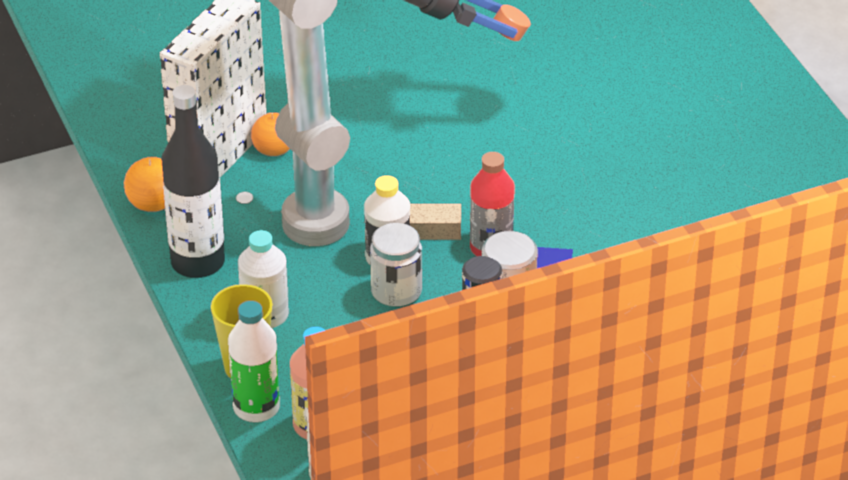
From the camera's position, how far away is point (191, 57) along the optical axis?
3754 mm

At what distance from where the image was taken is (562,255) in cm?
379.5

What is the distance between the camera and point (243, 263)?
3.642m

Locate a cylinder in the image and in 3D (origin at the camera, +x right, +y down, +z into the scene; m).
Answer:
(513, 20), at (0.125, -0.308, 3.831)

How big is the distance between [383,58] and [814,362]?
1072 mm

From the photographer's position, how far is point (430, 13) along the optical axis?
3.790m

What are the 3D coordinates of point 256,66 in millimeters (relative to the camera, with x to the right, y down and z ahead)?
(-239, -248, 3904)

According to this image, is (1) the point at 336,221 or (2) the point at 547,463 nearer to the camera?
(2) the point at 547,463

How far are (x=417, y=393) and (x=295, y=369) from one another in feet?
1.505

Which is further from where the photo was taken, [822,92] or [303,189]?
[822,92]

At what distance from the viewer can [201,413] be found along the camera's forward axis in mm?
4648

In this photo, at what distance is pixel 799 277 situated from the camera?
10.436 ft

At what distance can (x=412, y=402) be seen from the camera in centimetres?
305.3

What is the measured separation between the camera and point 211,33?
3.793 metres

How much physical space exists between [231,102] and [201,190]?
247 millimetres

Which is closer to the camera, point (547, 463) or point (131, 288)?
point (547, 463)

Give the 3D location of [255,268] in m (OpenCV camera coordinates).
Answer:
(-0.224, 0.038, 3.632)

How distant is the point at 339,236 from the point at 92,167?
1.291 ft
